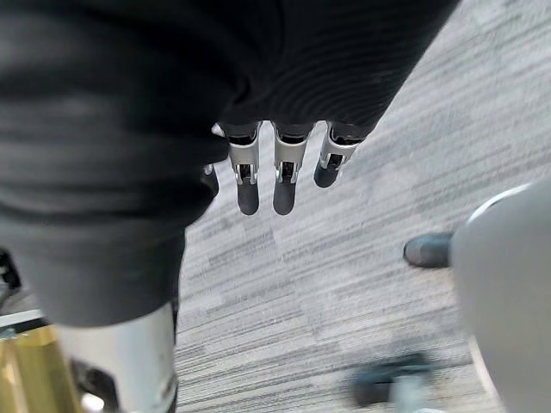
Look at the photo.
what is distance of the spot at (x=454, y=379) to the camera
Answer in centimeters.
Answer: 45.9 cm.
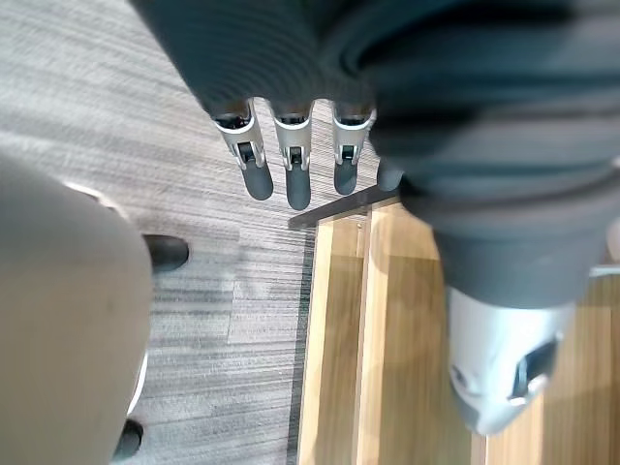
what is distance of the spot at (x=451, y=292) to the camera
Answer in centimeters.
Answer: 7.3 cm.
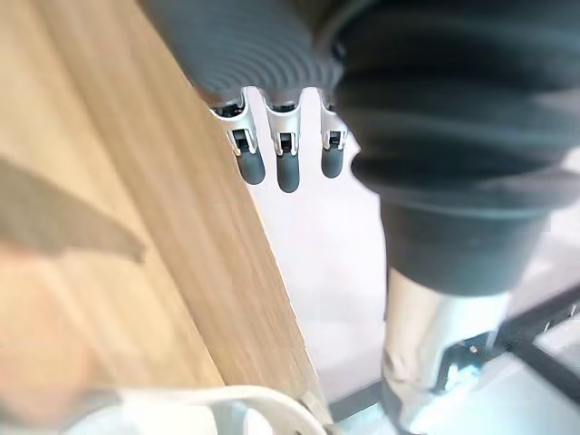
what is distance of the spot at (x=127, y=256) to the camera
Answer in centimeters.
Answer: 13.4 cm.
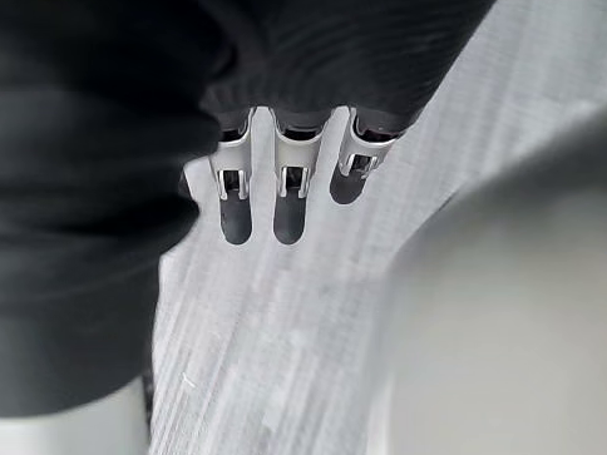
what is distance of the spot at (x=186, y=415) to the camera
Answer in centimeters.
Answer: 65.5 cm.
